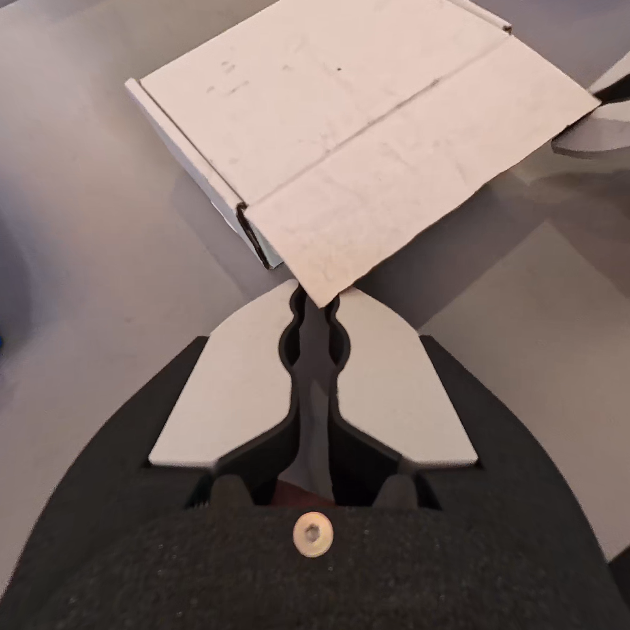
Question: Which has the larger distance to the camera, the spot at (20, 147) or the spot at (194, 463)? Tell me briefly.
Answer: The spot at (20, 147) is the farther one.

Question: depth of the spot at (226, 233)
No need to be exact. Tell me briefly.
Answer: About 0.19 m from the camera.

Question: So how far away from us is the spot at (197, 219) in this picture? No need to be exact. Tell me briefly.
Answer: The spot at (197, 219) sits about 0.20 m away.

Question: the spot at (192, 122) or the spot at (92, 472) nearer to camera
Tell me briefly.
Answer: The spot at (92, 472) is nearer the lens.

